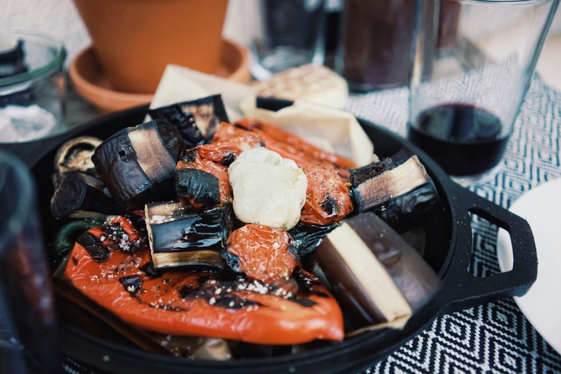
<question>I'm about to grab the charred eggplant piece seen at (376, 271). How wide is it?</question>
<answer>About 6.3 cm.</answer>
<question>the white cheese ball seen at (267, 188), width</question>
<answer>About 4.9 cm.</answer>
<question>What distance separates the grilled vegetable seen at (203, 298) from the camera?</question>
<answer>About 32.1 cm.</answer>
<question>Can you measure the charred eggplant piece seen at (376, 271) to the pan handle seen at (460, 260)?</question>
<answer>About 5.6 cm.</answer>
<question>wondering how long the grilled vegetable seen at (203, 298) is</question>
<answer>About 15.6 cm.</answer>
